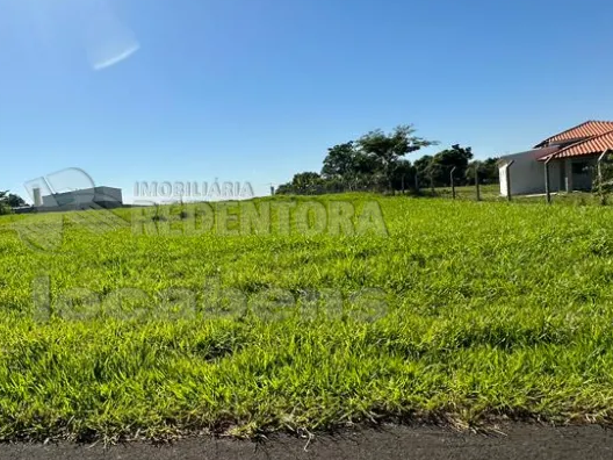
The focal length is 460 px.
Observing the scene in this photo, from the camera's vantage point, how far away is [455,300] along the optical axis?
4496mm

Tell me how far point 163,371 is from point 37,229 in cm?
1193

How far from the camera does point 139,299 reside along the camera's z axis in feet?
14.5

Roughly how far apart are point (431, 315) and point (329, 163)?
204 feet

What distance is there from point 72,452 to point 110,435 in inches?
7.4

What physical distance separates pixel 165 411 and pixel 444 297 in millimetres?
3080

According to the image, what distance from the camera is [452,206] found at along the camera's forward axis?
15.8 m

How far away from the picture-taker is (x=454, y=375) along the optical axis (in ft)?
9.10

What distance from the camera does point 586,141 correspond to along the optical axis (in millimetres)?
31071

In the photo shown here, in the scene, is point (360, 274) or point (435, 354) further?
point (360, 274)

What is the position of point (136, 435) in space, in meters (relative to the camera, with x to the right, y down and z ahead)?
(-0.81, 0.97, 2.00)

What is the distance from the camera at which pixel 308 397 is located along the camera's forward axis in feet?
7.85

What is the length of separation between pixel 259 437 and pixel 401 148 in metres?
32.9

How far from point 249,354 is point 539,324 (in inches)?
84.0

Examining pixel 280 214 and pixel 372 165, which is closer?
pixel 280 214

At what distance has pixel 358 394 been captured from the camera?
97.5 inches

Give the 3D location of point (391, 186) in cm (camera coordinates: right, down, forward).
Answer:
(515, -278, 3272)

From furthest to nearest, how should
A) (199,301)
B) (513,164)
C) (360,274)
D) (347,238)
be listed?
(513,164) → (347,238) → (360,274) → (199,301)

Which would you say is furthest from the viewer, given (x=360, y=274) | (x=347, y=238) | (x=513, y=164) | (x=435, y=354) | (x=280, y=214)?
(x=513, y=164)

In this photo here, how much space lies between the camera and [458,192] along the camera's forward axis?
28277 millimetres

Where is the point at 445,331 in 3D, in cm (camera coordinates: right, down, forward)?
(91, 73, 348)

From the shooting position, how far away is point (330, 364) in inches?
112

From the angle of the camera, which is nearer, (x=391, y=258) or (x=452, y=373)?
(x=452, y=373)
